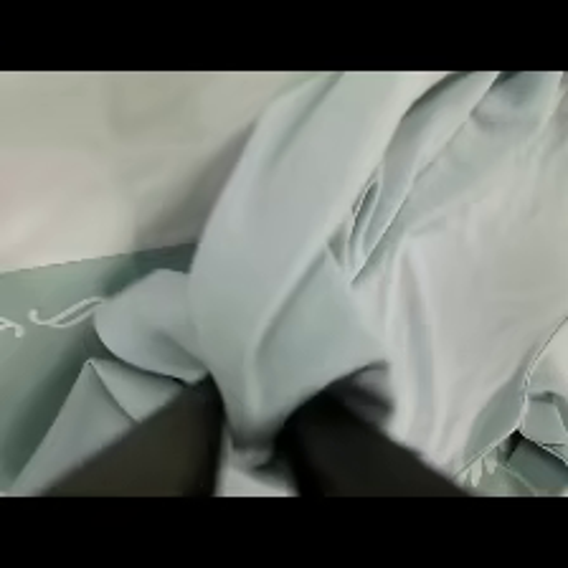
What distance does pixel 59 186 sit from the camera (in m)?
0.21

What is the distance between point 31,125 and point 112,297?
68mm

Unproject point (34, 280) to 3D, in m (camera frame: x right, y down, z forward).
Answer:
(-0.081, -0.005, 0.214)

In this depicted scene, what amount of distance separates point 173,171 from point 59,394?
3.79 inches

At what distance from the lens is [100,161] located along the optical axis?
0.732 ft

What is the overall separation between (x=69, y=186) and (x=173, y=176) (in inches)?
1.68

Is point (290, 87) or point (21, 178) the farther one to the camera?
point (290, 87)

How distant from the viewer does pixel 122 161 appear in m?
0.23

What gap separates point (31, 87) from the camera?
20.6cm

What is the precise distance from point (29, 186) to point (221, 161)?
0.08 meters

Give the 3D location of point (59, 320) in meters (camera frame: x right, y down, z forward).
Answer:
(-0.074, 0.010, 0.221)

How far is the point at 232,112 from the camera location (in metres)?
0.26

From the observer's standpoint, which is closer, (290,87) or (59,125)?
(59,125)

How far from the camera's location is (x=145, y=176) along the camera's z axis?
9.26 inches

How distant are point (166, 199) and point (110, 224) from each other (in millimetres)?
26

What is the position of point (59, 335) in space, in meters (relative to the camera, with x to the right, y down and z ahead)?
(-0.075, 0.015, 0.222)

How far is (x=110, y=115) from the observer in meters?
0.22

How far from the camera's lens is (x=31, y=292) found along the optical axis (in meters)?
0.21

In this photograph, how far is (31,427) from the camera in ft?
0.72

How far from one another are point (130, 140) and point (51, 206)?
0.129 ft
